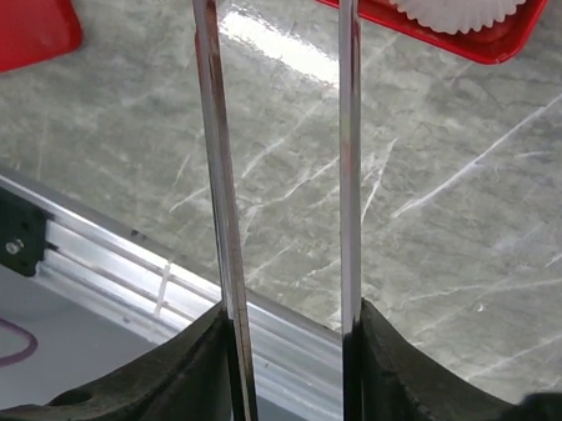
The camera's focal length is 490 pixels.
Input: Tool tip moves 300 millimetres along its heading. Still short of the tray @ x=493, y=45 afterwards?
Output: nope
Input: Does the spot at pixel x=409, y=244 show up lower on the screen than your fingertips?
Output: nope
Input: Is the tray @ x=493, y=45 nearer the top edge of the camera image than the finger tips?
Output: yep
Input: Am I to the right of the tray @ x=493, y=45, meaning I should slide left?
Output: nope
